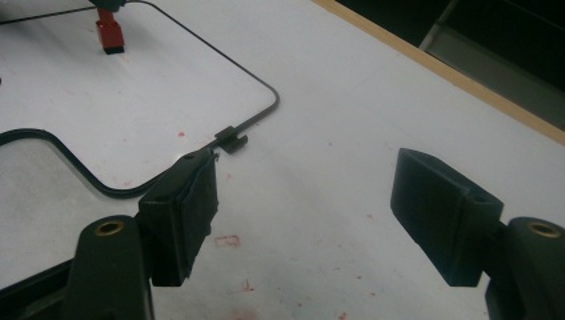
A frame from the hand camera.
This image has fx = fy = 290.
When you look at this picture and think about how far things are from the camera, which would you say is nearer, the point at (340, 66) or the point at (196, 66)? point at (196, 66)
The point at (287, 300): more than 10 cm from the lens or not? yes
Let me check the distance from the point at (523, 87) to the point at (443, 248). (Unit: cm) Roughly is fine. Just the number. 167
How much distance lies between the point at (287, 300) and the point at (196, 66), point to point in cm? Roughly is fine. Just the number. 21
Depth-wise, how much farther is the point at (483, 91) than the point at (443, 248) in cm? Roughly is fine. Just the number. 31
Need depth of the point at (337, 176) from the camera. (Unit: cm) Roughly is fine. Just the number. 22
how far between the point at (337, 176) and the point at (340, 66)
(Unit: cm) Roughly is fine. Just the number. 16
